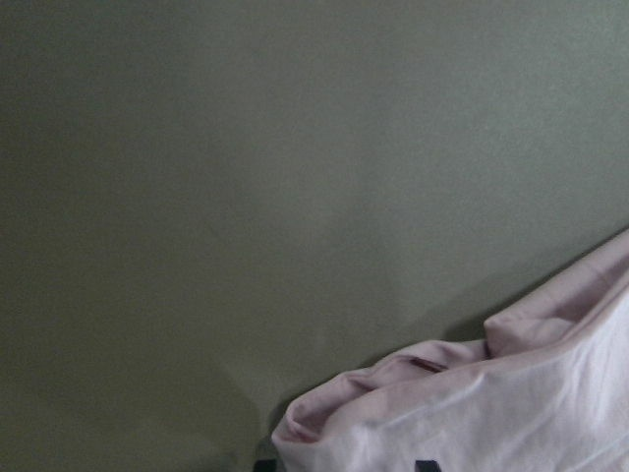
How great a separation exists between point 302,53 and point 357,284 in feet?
0.307

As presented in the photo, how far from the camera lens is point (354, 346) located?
18.7cm

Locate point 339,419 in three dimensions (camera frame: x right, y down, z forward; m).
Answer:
(0.009, 0.069, 0.174)

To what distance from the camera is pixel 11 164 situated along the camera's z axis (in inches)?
6.04

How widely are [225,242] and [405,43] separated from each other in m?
0.108

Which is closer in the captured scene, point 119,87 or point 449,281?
point 119,87

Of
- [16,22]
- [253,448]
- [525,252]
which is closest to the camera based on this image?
[16,22]

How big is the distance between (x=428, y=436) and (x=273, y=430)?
6.3 centimetres

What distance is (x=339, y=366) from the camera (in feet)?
0.611

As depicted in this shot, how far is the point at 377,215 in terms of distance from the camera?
0.187 metres

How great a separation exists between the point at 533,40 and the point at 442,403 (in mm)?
157

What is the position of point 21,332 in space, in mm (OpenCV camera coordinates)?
(-100, 32, 155)

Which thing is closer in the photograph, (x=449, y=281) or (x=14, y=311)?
(x=14, y=311)

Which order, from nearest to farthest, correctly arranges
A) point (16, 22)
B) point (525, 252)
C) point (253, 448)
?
point (16, 22)
point (253, 448)
point (525, 252)

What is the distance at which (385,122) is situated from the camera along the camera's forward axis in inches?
7.33

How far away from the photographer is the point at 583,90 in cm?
20.3

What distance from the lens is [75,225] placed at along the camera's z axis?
0.158 metres

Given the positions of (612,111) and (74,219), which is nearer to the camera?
(74,219)

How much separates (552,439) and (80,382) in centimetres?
19.0

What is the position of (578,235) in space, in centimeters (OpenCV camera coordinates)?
(12.0, -0.1, 20.8)

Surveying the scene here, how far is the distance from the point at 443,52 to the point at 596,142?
84mm

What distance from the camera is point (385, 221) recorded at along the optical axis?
0.188 m

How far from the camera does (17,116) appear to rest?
0.153 metres
